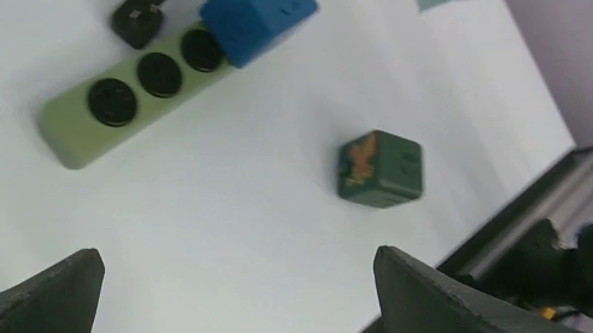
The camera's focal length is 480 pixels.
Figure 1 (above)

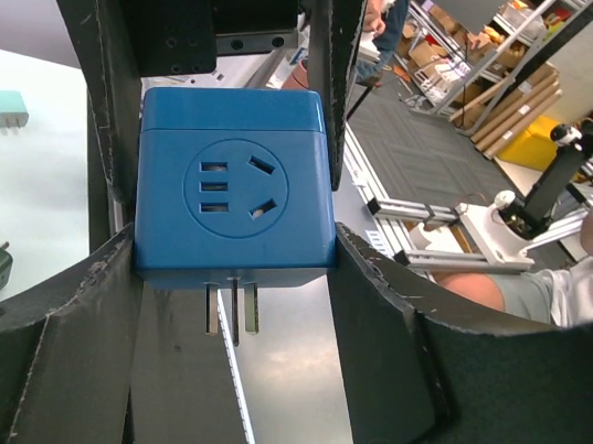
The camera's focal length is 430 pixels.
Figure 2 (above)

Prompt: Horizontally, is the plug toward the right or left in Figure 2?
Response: left

